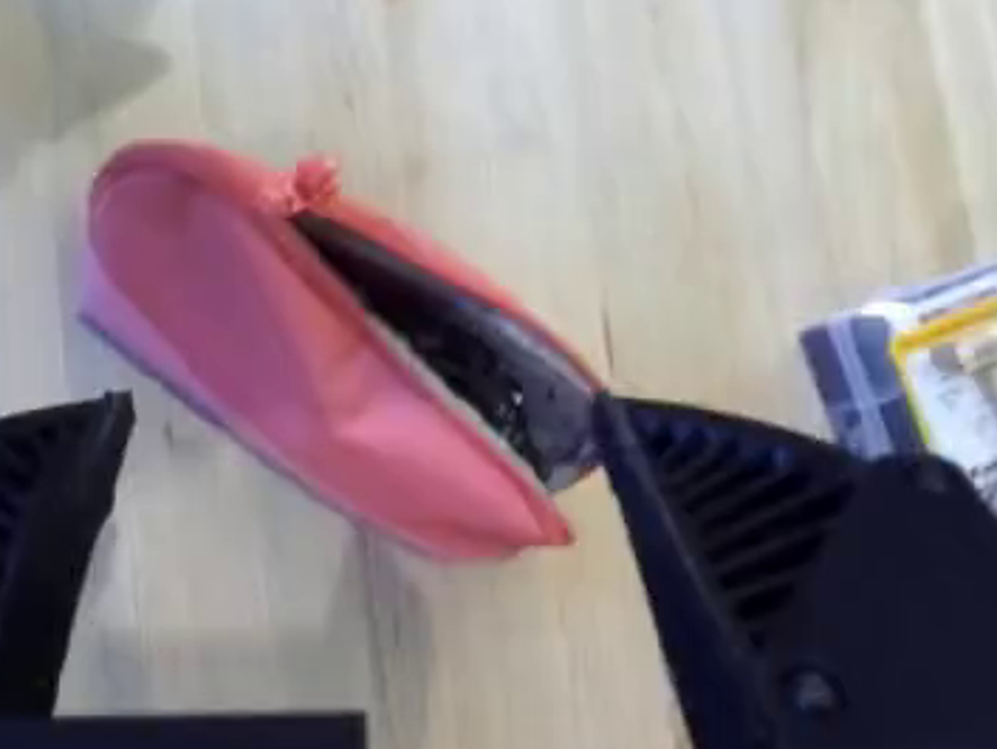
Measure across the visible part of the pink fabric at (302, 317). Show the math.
Actual size ≈ 20.3 cm
Edge pixels: (102, 176), (538, 484)
Size in the image = √((538 − 102)² + (484 − 176)²) = 534 px
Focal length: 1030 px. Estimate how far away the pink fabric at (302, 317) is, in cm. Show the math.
Distance = focal length × actual size ÷ size in the image = 1030 × 20.3 ÷ 534 = 39.2 cm
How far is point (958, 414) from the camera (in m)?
0.495
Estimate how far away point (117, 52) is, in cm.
45.8
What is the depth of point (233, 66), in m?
0.471
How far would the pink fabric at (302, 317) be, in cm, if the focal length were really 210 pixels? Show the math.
Distance = focal length × actual size ÷ size in the image = 210 × 20.3 ÷ 534 = 8.0 cm
